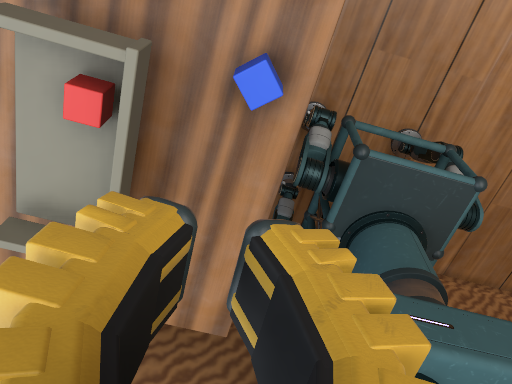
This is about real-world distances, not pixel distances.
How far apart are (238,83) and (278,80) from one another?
48mm

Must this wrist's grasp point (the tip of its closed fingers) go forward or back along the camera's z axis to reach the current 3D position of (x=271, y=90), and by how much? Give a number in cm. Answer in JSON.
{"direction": "forward", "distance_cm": 35.7}

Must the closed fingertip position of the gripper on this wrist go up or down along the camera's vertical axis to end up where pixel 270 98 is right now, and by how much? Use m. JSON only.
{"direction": "up", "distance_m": 0.129}

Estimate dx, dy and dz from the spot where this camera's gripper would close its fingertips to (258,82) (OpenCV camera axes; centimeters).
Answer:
(1.5, -14.5, 35.3)

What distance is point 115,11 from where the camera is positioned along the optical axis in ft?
1.552

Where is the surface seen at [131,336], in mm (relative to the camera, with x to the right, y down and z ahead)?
(-24, 28, 82)

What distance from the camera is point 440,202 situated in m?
0.904

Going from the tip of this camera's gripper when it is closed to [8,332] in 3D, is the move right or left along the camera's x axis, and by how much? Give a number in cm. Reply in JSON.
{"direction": "left", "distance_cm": 2.6}

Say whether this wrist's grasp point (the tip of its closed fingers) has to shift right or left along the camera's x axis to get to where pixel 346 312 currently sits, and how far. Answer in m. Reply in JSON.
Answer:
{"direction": "right", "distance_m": 0.031}

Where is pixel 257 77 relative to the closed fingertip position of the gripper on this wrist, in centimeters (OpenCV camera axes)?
(1.4, -15.0, 35.1)

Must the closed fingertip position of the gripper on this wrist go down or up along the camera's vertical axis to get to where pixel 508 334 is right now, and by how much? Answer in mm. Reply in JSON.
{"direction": "down", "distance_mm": 169}

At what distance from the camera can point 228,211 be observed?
600 mm

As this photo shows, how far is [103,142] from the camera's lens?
0.501 meters

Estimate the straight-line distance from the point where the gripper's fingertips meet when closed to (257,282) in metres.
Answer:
0.014

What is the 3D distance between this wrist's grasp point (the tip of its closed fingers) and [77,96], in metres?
0.380

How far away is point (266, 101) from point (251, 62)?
0.048 meters

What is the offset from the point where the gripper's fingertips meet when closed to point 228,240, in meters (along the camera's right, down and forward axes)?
(-0.029, 0.049, 0.510)

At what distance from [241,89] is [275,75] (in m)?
0.042

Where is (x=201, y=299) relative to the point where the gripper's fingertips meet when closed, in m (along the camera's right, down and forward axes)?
(-0.077, 0.152, 0.570)

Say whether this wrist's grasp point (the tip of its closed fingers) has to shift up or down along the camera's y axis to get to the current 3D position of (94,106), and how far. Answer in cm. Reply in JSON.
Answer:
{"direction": "up", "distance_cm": 11.2}
